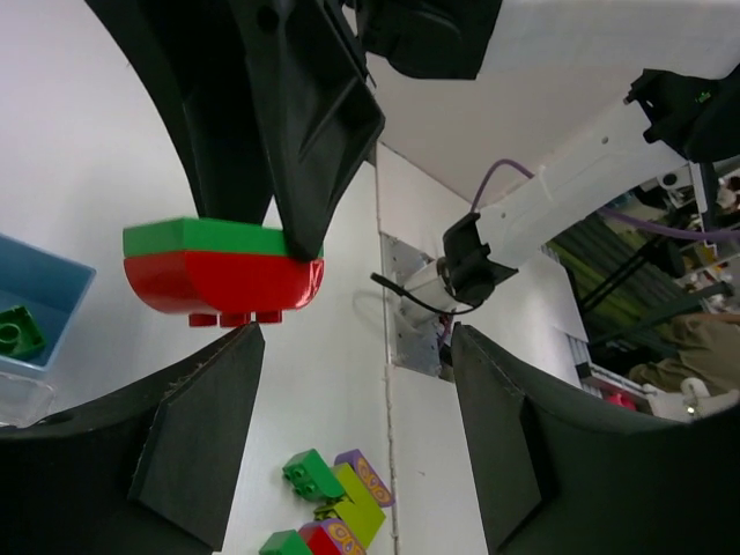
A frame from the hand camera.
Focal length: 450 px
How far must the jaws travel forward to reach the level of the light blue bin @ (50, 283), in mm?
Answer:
116 millimetres
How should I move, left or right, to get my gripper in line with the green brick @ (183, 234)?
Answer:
left
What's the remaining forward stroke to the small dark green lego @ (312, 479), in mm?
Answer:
35 millimetres
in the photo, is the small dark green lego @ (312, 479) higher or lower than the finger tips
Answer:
lower
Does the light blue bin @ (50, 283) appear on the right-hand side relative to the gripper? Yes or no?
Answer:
no
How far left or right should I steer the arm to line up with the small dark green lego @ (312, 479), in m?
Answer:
left 0.046 metres
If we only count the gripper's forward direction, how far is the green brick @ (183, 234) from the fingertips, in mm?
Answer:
9 millimetres
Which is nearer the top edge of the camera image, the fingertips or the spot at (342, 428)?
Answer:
the fingertips
